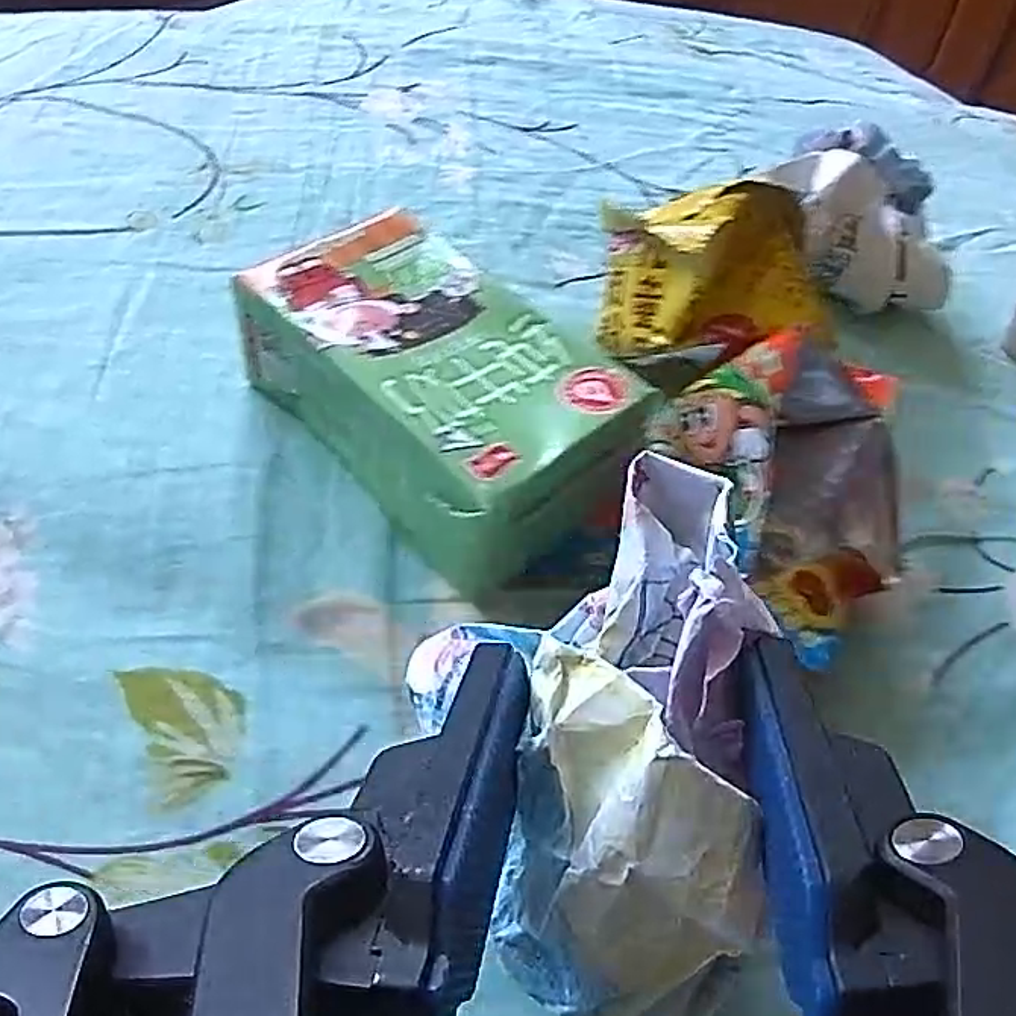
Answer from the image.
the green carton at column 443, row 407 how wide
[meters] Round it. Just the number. 0.05
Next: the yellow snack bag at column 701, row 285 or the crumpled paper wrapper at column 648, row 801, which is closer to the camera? crumpled paper wrapper
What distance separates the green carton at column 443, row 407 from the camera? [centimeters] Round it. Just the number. 17
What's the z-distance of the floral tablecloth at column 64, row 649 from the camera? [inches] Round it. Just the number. 6
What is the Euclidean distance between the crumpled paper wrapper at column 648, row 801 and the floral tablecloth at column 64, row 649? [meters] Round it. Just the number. 0.12
